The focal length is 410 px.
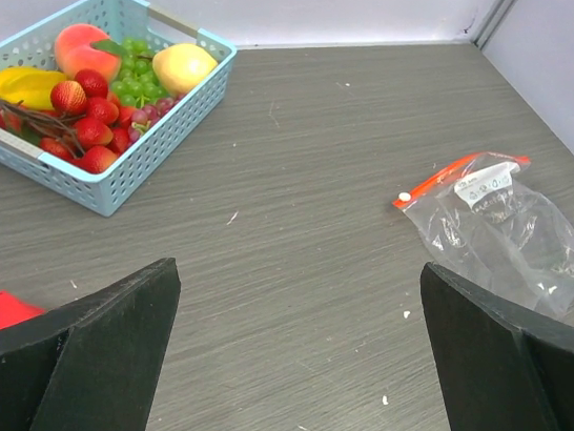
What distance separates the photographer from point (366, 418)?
41.1 cm

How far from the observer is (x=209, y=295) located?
450 mm

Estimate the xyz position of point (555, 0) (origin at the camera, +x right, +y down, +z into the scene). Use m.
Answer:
(0.528, -0.423, 0.785)

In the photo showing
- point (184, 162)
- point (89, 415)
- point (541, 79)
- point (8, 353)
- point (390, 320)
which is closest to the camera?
point (8, 353)

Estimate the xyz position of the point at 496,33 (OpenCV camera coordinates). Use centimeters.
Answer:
(47.6, -41.4, 91.2)

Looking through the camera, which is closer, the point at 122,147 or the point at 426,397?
the point at 426,397

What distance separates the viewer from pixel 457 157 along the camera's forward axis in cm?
67.6

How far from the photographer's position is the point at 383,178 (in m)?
0.608

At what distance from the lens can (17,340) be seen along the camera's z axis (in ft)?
0.252

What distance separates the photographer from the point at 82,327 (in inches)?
3.41

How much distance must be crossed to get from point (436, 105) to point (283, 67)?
0.287 meters

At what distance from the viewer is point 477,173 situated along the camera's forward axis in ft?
1.945

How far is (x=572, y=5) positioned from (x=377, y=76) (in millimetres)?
403

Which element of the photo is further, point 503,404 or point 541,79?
point 541,79

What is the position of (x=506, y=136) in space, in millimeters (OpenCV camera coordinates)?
(404, -146, 741)

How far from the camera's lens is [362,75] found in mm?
744

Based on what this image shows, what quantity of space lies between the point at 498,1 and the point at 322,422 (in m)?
0.927

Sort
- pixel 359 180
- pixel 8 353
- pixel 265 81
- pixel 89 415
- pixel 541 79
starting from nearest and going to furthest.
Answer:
pixel 8 353 → pixel 89 415 → pixel 359 180 → pixel 265 81 → pixel 541 79

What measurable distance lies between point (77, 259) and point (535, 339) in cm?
45.4

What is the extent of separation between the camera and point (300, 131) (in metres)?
0.625

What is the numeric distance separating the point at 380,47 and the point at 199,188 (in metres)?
0.506

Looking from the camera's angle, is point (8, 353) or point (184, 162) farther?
point (184, 162)

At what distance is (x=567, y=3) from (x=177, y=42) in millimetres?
732
